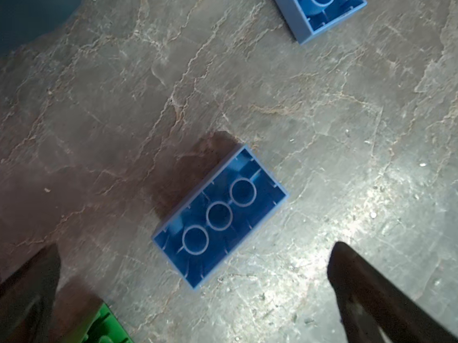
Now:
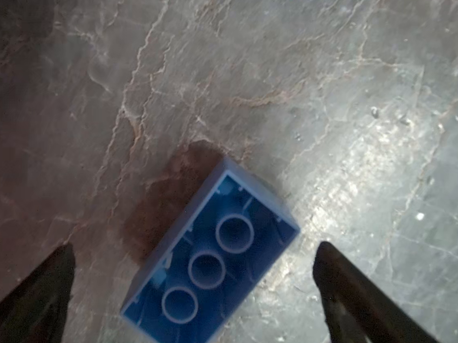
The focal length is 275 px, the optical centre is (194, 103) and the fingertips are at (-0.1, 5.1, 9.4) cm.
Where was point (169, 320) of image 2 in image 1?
[186, 251]
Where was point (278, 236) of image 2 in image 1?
[272, 199]
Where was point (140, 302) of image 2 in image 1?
[167, 233]
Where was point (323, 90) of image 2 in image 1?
[313, 110]
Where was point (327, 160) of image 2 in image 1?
[311, 161]
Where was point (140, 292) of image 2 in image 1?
[169, 223]
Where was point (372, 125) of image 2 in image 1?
[344, 141]
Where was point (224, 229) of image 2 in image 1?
[236, 187]
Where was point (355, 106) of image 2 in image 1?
[334, 126]
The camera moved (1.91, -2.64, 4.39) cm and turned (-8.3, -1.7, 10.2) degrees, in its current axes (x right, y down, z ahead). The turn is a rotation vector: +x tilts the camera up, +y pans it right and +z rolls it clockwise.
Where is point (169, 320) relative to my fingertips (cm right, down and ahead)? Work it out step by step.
In image 1: (186, 251)
Lens distortion: small
Corrected for the turn = (186, 251) rotated by (8.3, 1.7, -10.2) degrees = (216, 202)
Disparity in y = 202 - 320 = -118 px
Pixels from centre = 202 - 103 = 99 px
Depth = (focal length * move down - pixels from centre * move ahead) / disparity = (275 * (-2.64) - 99 * 4.39) / (-118) = (-726 - 434.61) / (-118) = -1160.61 / (-118) = 9.8 cm
Right of the camera: about -0.9 cm
Down from the camera: about 7.3 cm
From the fingertips = (right, down, depth) - fingertips = (-0.9, 7.3, 9.8) - (-0.1, 5.1, 9.4) = (-0.8, 2.2, 0.4) cm
Is that point where the fingertips would close? no
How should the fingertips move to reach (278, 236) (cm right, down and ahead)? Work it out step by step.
In image 1: (272, 199)
Lens distortion: small
Corrected for the turn = (272, 199) rotated by (8.3, 1.7, -10.2) degrees = (290, 142)
Disparity in y = 142 - 236 = -94 px
Pixels from centre = 142 - 103 = 39 px
Depth = (focal length * move down - pixels from centre * move ahead) / disparity = (275 * (-2.64) - 39 * 4.39) / (-94) = (-726 - 171.21) / (-94) = -897.21 / (-94) = 9.5 cm
Right of the camera: about 2.9 cm
Down from the camera: about 4.3 cm
From the fingertips = (right, down, depth) - fingertips = (2.9, 4.3, 9.5) - (-0.1, 5.1, 9.4) = (3.0, -0.8, 0.1) cm
Is that point where the fingertips would close? maybe
